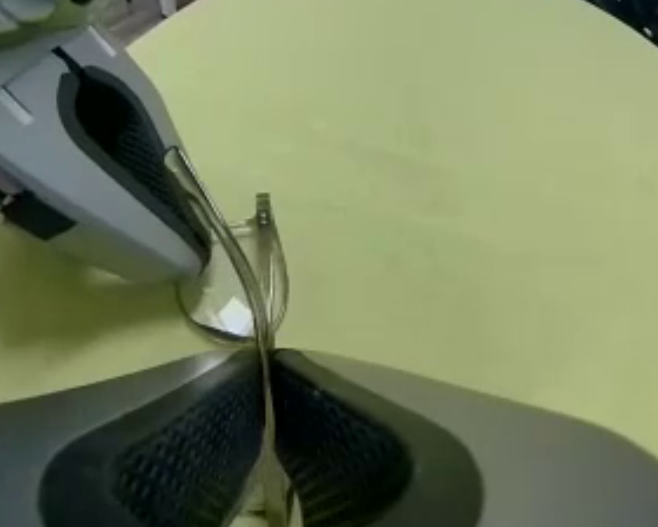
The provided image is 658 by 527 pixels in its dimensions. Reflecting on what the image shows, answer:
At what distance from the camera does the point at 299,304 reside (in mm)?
175

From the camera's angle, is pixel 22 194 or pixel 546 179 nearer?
pixel 22 194

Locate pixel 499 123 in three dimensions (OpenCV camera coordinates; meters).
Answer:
(0.135, -0.101, 0.251)

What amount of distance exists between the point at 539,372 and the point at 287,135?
19.8cm

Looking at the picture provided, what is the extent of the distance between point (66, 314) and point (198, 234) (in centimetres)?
8.4

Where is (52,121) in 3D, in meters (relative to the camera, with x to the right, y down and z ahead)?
(-0.083, -0.039, 0.081)

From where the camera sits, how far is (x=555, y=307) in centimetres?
20.2

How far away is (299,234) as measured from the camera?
7.39 inches

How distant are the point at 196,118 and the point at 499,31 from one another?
1.084 feet

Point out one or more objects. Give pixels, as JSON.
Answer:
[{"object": "glasses", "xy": [264, 438]}]

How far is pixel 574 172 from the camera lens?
248mm

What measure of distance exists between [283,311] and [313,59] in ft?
0.627

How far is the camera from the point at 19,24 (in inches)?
2.38

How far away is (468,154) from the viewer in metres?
0.232

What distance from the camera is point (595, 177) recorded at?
0.828 feet

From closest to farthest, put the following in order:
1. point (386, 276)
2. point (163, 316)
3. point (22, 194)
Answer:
point (22, 194)
point (163, 316)
point (386, 276)

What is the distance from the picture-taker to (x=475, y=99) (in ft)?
0.842

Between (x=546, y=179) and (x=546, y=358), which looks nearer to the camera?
(x=546, y=358)
